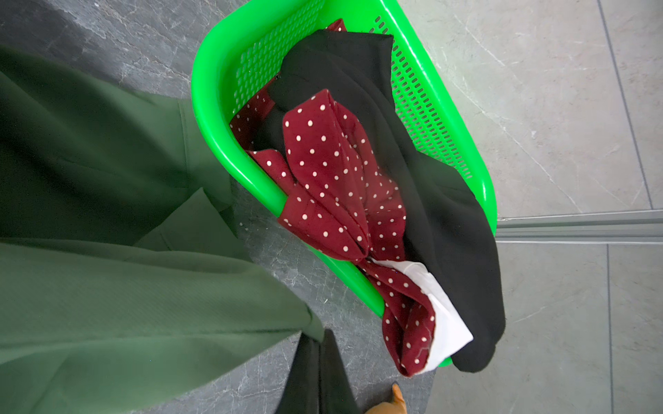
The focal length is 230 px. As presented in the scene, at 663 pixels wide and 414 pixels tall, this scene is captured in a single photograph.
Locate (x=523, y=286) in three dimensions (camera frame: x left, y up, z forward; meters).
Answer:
(-0.374, -0.135, 0.425)

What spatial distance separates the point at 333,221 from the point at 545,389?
0.43 m

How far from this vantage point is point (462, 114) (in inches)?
14.44

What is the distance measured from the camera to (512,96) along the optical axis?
1.035ft

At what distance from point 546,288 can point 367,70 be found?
0.46 metres

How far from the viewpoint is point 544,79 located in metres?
0.29

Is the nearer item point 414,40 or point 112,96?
point 112,96

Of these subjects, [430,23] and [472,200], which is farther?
[430,23]

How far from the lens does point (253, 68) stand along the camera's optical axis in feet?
0.64

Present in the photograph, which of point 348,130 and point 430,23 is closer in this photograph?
point 348,130

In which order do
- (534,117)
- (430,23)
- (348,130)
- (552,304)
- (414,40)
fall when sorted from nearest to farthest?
(348,130)
(414,40)
(430,23)
(534,117)
(552,304)

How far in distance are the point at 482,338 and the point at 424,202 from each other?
0.14 metres

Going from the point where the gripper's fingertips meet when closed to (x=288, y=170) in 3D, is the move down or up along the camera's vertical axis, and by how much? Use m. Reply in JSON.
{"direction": "up", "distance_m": 0.075}

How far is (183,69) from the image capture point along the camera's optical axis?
0.22 metres

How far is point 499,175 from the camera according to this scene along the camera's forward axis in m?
0.41

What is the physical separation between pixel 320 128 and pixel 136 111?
15.9 centimetres

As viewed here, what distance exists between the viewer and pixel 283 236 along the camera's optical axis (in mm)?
263

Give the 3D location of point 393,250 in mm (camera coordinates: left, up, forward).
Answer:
(-71, -40, 226)

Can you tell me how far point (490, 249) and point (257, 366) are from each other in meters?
0.28

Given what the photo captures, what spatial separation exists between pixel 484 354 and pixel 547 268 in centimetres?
30.9

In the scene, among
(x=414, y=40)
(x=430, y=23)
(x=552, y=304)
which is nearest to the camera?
(x=414, y=40)

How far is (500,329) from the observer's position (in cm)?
25.6

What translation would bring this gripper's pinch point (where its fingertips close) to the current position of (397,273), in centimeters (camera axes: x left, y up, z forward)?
(-6.2, 0.1, 9.1)

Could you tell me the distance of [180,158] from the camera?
208 millimetres

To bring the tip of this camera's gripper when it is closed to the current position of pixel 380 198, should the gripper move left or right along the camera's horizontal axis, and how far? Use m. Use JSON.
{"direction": "right", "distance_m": 0.053}

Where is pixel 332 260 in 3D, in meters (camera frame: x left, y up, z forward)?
(-0.010, -0.038, 0.179)

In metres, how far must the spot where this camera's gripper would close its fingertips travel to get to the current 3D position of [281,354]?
0.19
